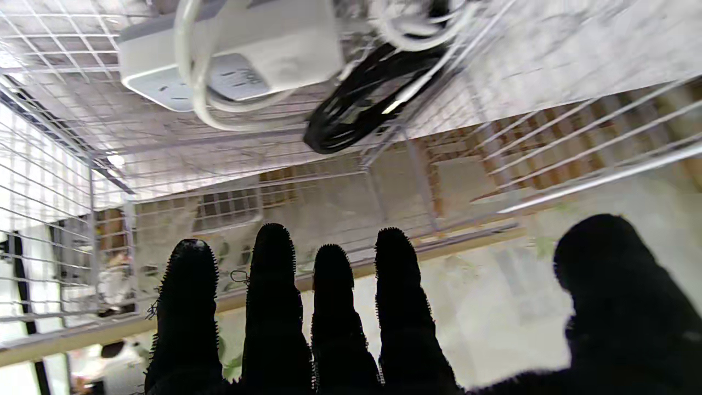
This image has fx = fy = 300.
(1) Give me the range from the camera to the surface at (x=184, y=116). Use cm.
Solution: 28.7
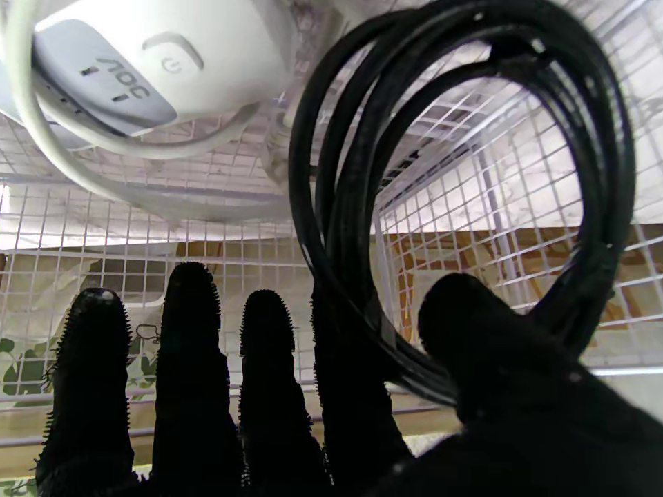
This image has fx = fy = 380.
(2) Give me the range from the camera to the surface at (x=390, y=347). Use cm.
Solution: 10.1
